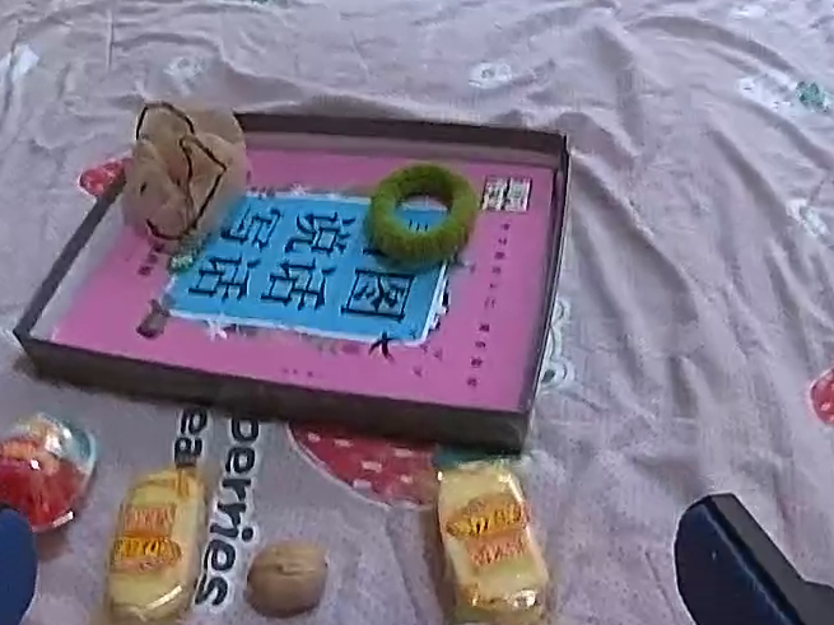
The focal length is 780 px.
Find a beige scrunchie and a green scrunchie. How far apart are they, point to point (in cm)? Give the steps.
Beige scrunchie: pixel (185, 163), depth ≈ 52.1 cm
Green scrunchie: pixel (427, 211), depth ≈ 50.6 cm
Difference in the image plane ≈ 16.7 cm
Depth difference = 52.1 - 50.6 = 1.5 cm
Total distance = √(difference in the image plane² + depth difference²) = √(16.7² + 1.5²) = 16.8 cm
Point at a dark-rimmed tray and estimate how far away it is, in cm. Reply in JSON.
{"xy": [242, 383], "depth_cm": 39.8}
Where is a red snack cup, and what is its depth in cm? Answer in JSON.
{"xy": [38, 469], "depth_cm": 34.5}
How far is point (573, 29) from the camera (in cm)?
63.6
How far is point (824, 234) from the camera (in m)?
0.442
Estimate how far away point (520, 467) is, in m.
0.368
